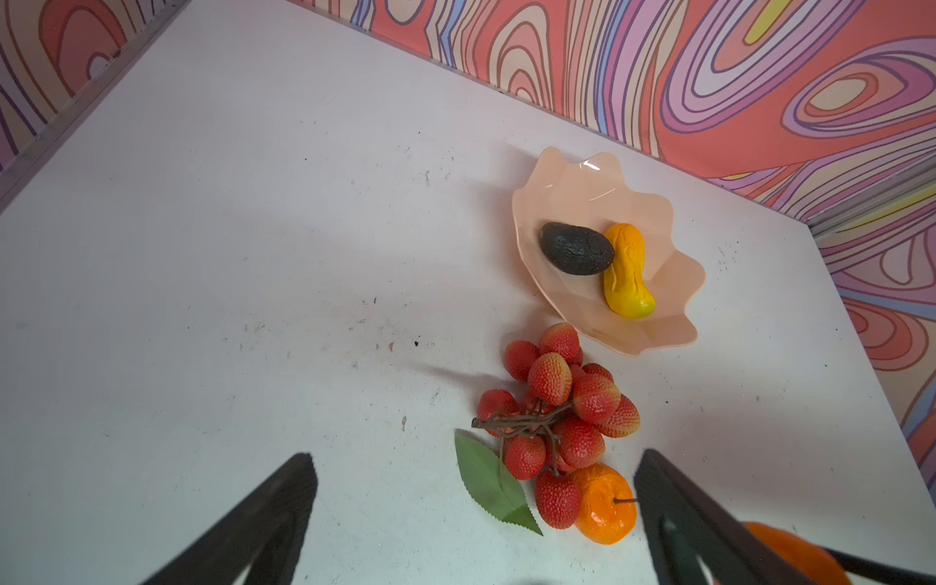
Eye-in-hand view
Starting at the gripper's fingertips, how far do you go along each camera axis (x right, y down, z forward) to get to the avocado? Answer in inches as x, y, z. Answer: [4.8, -3.6, 11.0]
